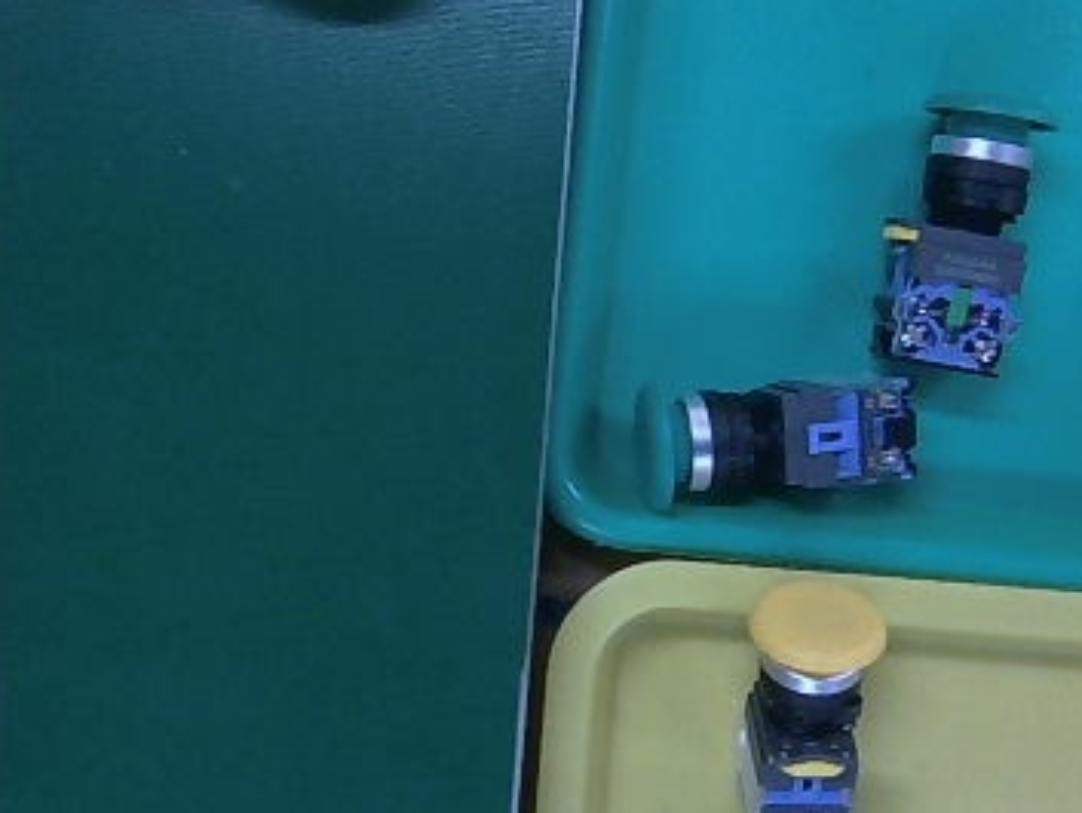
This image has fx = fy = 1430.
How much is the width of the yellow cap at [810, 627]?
My estimate is 3.7 cm.
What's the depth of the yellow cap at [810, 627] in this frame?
Close to 40.0 cm.
